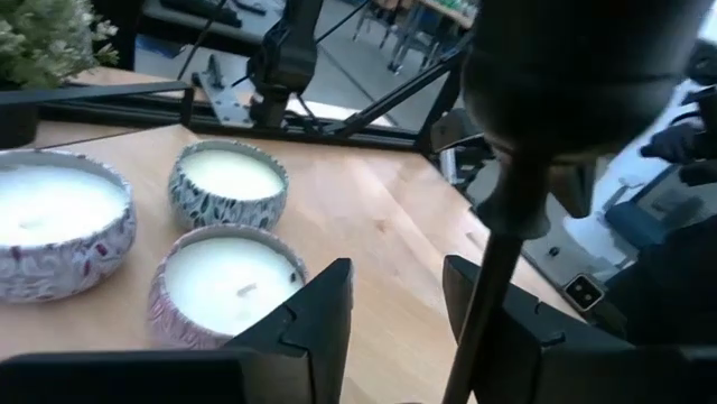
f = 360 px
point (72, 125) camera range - 445 millimeters
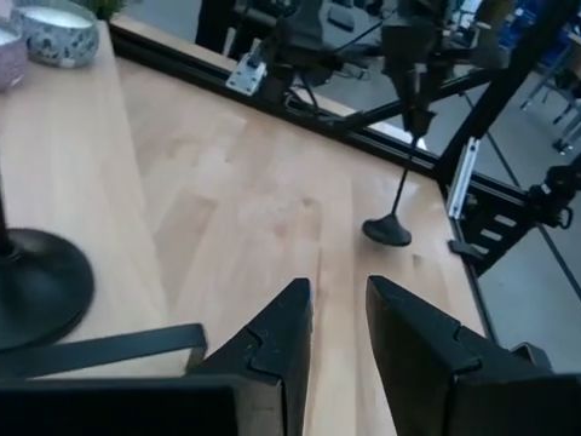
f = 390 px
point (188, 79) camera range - 697 millimeters
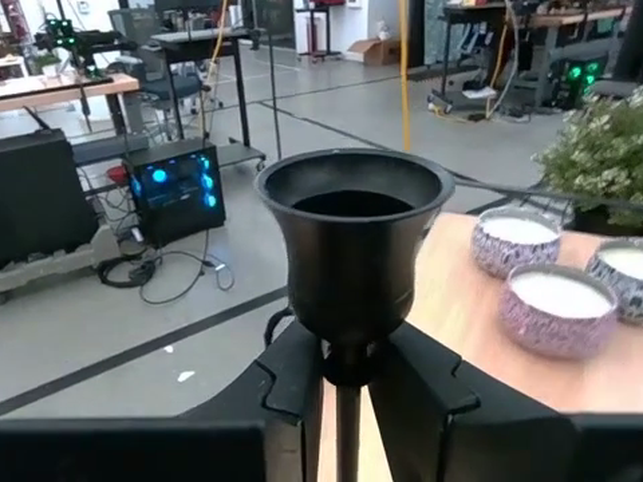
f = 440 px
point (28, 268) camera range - 2032 millimeters
